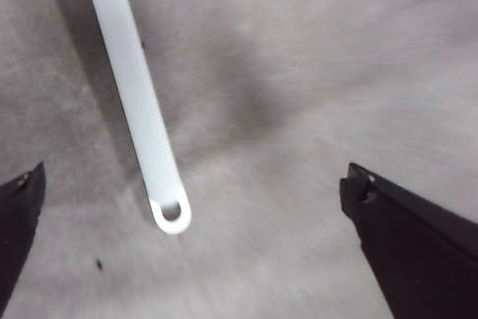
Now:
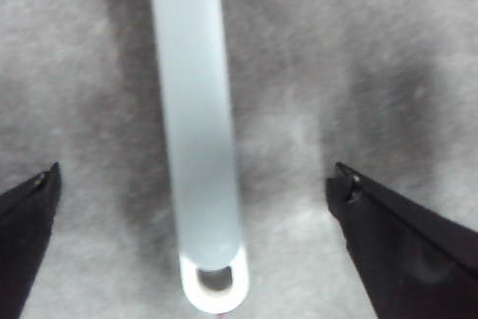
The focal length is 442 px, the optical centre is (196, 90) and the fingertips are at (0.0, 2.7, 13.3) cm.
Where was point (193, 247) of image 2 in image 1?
[156, 194]
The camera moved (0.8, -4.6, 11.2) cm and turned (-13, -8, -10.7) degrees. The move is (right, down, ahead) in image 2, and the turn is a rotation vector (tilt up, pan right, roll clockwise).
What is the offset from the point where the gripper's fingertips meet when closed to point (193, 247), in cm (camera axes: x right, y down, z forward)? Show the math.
In image 1: (156, 194)
Lens distortion: small
With the camera's turn undone = (156, 194) rotated by (13, 8, 10.7) degrees = (209, 89)
Disparity in y = 89 - 247 = -158 px
Pixels from centre = 89 - 90 = -1 px
Depth = (focal length · move down - pixels from centre · move ahead) / disparity = (442 · (-4.6) - (-1) · 11.2) / (-158) = (-2033.2 - (-11.2)) / (-158) = -2022 / (-158) = 12.8 cm
Right of the camera = (x - centre x) · depth / focal length = (193 - 196) · 12.8 / 442 = -0.1 cm
Down from the camera = (y - centre y) · depth / focal length = (247 - 90) · 12.8 / 442 = 4.5 cm
Offset = (right, down, depth) - fingertips = (-0.1, 4.5, 12.8) - (0.0, 2.7, 13.3) = (-0.1, 1.8, -0.5) cm
If I closed now, would that point be between the fingertips? maybe
